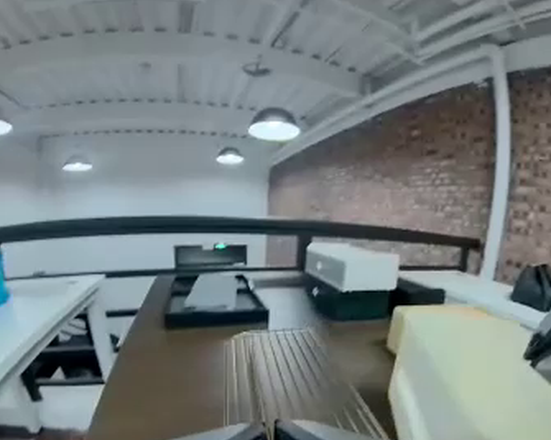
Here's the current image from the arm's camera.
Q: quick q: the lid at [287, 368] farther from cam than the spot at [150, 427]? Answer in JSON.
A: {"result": true}
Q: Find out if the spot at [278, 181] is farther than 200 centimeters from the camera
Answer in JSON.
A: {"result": true}
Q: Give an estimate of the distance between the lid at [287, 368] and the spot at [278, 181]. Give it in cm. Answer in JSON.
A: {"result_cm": 539.0}
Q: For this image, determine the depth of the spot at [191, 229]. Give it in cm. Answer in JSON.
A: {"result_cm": 98.9}
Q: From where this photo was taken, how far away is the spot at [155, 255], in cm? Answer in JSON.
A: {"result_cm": 500.4}
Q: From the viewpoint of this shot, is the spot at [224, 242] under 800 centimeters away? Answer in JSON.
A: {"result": true}
